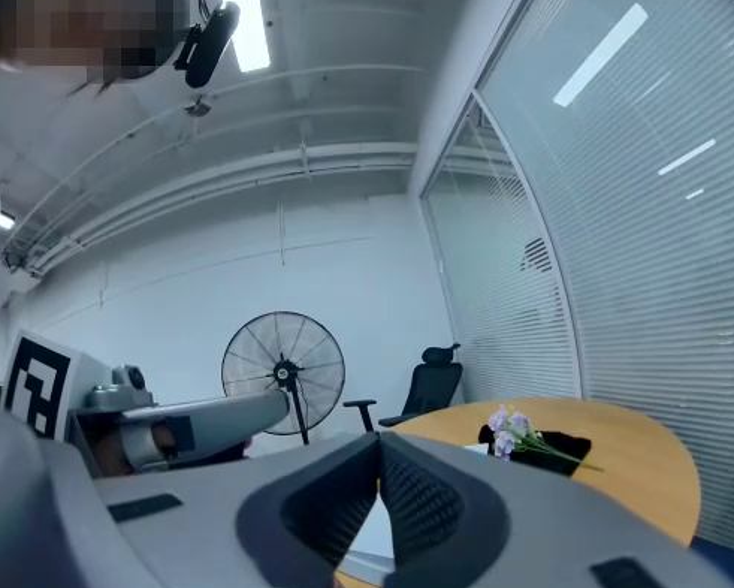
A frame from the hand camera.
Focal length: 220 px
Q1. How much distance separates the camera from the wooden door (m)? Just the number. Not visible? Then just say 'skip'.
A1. skip

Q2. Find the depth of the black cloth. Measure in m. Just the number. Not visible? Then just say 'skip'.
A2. 0.35

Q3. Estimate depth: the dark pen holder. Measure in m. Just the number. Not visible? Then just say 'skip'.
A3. skip

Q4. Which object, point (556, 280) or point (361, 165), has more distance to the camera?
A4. point (361, 165)

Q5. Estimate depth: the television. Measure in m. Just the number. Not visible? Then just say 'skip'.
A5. skip

